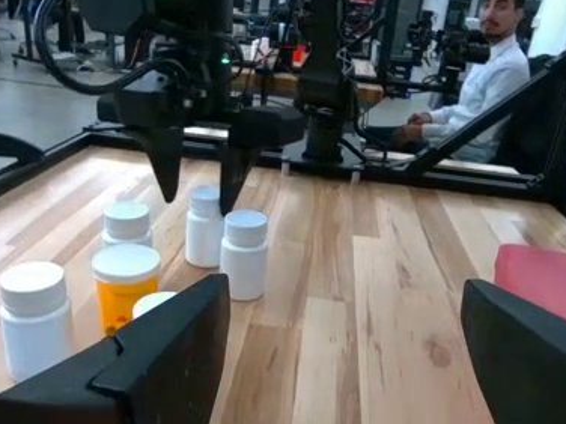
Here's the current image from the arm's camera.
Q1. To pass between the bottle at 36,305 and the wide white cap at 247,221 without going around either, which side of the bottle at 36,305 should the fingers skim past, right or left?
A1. right

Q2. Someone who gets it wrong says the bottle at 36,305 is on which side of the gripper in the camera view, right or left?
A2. right

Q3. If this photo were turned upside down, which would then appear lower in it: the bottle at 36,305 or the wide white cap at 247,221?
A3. the wide white cap

